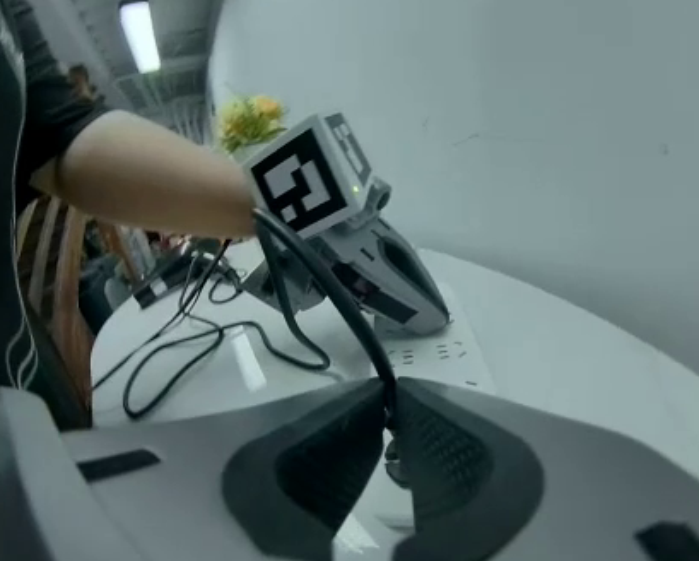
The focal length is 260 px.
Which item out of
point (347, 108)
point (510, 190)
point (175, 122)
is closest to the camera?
point (510, 190)

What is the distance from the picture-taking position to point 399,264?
232 mm

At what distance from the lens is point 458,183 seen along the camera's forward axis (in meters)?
0.357

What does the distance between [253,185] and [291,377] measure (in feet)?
0.638

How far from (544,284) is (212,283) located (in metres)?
0.605

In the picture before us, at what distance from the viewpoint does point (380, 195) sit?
0.654ft

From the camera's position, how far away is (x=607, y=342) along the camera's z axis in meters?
0.183

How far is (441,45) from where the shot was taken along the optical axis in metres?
0.266

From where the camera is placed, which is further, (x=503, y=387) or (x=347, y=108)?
(x=347, y=108)

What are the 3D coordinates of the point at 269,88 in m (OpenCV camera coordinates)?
(-0.346, -0.752, 0.859)

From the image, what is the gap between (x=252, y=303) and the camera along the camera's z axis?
42.2 centimetres

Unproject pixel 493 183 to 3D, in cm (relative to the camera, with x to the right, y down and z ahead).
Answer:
(19.9, -13.4, 30.8)

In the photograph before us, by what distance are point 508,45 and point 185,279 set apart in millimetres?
722

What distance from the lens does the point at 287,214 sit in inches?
6.36

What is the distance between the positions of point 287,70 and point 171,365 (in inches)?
34.23

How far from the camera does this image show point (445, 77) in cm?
29.0

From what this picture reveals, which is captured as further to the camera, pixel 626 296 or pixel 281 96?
pixel 281 96
